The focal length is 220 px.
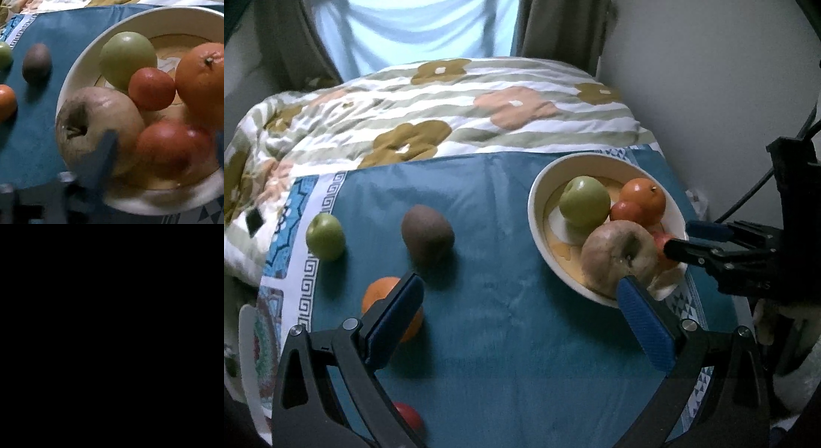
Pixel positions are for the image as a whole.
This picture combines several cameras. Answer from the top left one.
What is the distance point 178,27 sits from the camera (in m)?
0.209

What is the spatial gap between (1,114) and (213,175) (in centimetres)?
27.3

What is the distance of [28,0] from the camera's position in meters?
1.004

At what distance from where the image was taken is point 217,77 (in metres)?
0.129

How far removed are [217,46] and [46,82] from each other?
23.5cm

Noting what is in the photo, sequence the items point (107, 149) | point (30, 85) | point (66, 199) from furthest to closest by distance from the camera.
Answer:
point (30, 85) → point (107, 149) → point (66, 199)

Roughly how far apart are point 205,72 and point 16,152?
0.251 meters

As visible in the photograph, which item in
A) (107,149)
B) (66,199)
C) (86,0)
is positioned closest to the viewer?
(66,199)

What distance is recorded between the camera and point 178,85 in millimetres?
152

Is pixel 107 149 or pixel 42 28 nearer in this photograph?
pixel 107 149

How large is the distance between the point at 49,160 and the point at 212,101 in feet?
0.606

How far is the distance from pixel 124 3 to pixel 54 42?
378mm

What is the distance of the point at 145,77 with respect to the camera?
0.158 meters

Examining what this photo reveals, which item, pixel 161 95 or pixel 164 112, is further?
pixel 164 112

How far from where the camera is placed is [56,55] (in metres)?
0.317

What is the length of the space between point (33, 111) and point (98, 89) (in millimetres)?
163

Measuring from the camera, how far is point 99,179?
0.085m

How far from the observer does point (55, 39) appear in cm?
33.9

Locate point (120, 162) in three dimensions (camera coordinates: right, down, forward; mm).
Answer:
(5, 33, 142)

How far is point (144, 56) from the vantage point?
0.175 m

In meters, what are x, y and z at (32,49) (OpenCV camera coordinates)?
(-0.121, -0.085, 0.295)

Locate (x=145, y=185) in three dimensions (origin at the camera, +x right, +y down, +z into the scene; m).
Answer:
(0.025, 0.059, 0.166)

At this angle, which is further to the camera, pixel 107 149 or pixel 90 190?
pixel 107 149
